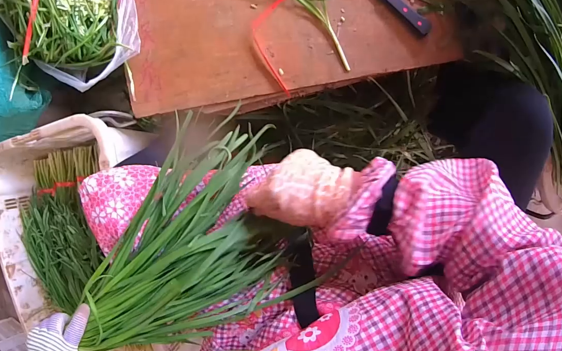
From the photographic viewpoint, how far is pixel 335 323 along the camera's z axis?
285 mm

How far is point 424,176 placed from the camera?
11.89 inches

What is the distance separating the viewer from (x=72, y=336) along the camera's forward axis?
32.2 cm

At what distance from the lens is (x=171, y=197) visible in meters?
0.40

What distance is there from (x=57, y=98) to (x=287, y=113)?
0.70 meters

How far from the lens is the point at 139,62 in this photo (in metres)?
0.52

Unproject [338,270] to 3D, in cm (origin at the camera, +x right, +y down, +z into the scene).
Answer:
(8.3, 13.0, 41.8)

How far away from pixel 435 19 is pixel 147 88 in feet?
1.73

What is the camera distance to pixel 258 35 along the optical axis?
482mm

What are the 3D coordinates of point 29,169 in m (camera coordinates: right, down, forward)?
(-0.695, 0.015, 0.691)

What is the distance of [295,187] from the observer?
34.1cm

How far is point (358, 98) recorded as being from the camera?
694 millimetres

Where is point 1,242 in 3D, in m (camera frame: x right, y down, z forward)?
(-0.693, 0.221, 0.575)

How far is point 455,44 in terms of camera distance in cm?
45.0

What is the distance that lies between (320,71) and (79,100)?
0.76 meters

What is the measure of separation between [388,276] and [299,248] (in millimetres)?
144
